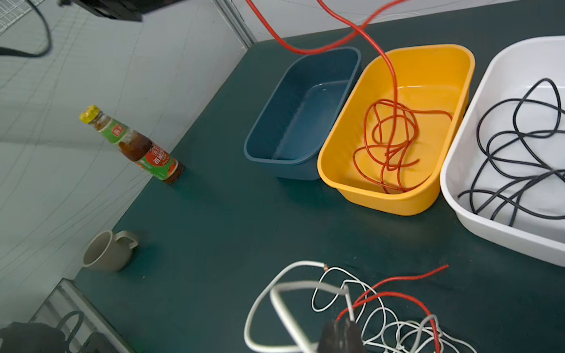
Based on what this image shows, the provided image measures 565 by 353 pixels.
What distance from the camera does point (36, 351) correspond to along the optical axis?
14.32 inches

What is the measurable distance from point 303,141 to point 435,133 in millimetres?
230

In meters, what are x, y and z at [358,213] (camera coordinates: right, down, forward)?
(0.108, 0.048, 0.376)

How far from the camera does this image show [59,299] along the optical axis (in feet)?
2.071

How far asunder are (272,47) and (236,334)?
703mm

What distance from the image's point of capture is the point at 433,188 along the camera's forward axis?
0.296 metres

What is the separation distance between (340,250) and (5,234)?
632 millimetres

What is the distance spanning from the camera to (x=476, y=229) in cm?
25.4

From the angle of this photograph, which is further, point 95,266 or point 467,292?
point 95,266

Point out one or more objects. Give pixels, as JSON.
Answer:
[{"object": "white cable", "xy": [294, 326]}]

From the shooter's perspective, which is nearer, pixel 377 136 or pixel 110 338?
pixel 377 136

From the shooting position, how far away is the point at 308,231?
40.5 cm

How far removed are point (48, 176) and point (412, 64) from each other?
717mm

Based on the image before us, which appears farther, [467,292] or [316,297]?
[316,297]

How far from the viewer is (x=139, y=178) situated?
2.469 feet

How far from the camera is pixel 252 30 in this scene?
880 millimetres

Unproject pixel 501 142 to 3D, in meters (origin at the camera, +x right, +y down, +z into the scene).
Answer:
(0.281, -0.041, 0.314)

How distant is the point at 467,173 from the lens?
1.017 feet
